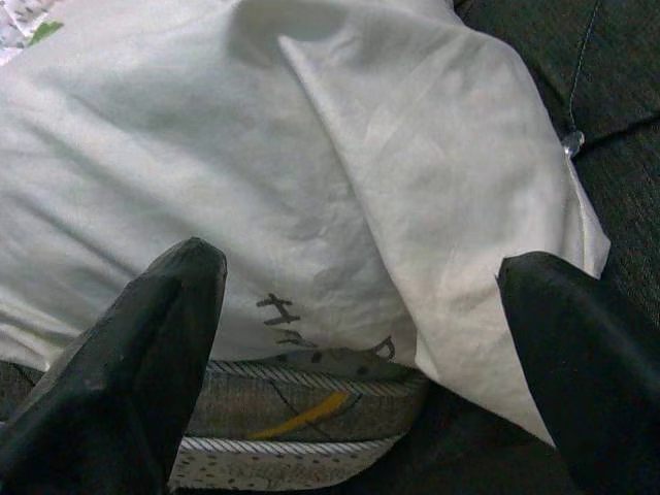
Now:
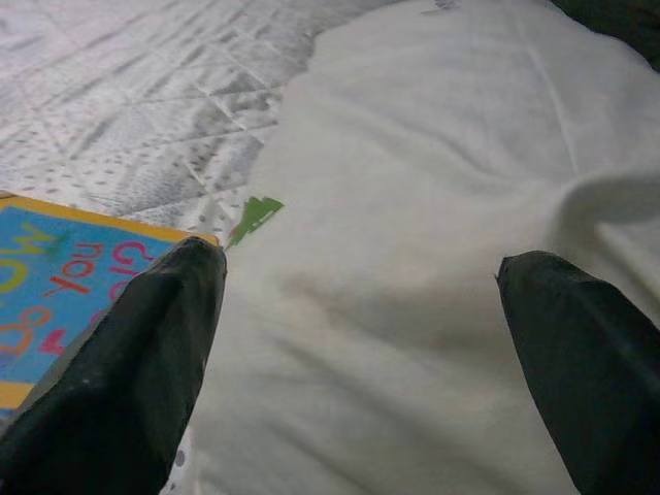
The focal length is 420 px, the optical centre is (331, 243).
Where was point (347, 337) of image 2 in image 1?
[80, 117]
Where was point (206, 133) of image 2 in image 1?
out of view
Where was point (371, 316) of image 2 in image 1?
[102, 99]
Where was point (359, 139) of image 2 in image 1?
out of view
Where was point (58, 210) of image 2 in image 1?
out of view
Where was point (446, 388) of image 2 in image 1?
[151, 158]
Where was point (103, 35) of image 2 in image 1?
out of view
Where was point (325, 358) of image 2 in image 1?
[60, 135]
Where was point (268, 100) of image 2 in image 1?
out of view
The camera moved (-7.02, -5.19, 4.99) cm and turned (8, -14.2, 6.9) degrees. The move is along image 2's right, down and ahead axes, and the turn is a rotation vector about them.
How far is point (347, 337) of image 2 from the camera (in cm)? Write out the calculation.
In image 1: (80, 117)
Lens distortion: small
With the camera's turn undone = (80, 117) rotated by (-8, 14.2, -6.9) degrees = (202, 210)
Disparity in x = 202 - 347 = -145 px
Pixels from centre = 202 - 331 = -129 px
Depth = (focal length * move right - pixels from centre * move ahead) / disparity = (420 * (-7.02) - (-129) * 4.99) / (-145) = (-2948.4 - (-643.71)) / (-145) = -2304.69 / (-145) = 15.9 cm
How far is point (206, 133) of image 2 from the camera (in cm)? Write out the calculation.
In image 1: out of view, so can't triangulate
Depth ≈ 48.5 cm
